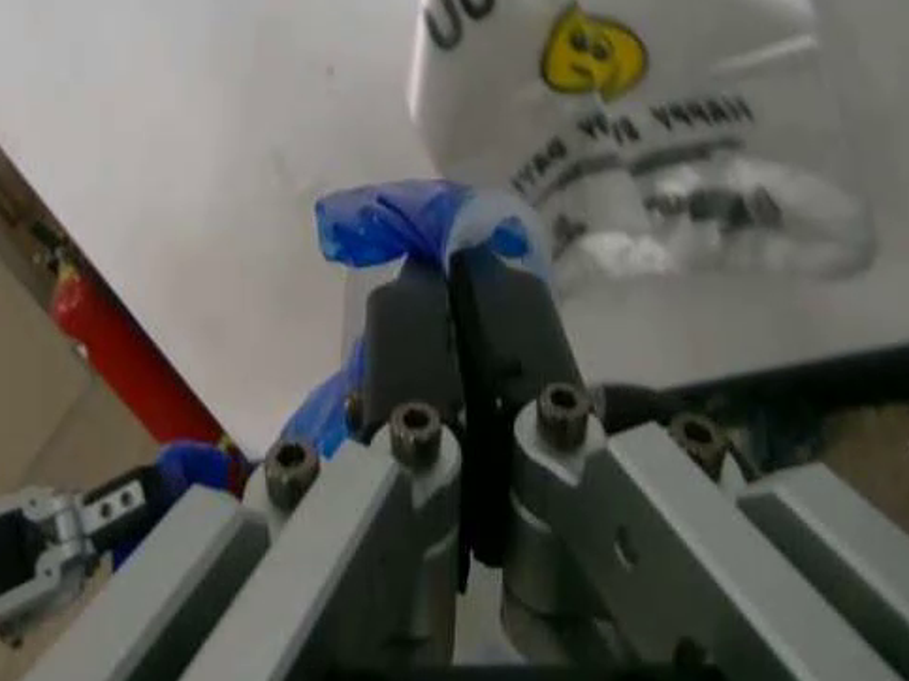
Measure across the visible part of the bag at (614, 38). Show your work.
Real size ≈ 26.3 cm
Opposite edges: (414, 46), (813, 32)
Size in pixels = sqrt((813 - 414)^2 + (46 - 32)^2) = 399 px
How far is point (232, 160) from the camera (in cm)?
71.7
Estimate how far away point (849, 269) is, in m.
0.420
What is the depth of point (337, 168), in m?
0.665
